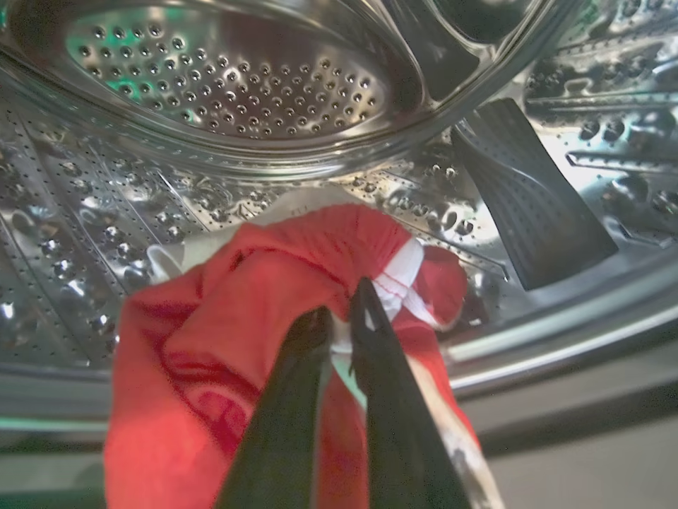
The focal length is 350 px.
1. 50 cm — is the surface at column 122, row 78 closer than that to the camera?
yes
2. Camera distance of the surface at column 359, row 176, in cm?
Maybe 35.1 cm.
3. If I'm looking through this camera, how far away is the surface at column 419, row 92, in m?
Looks like 0.321 m.
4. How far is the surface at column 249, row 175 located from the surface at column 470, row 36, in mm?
About 237 mm, straight-line.
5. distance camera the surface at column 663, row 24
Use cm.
19.3 cm, roughly.
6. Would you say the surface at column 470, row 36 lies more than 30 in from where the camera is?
no
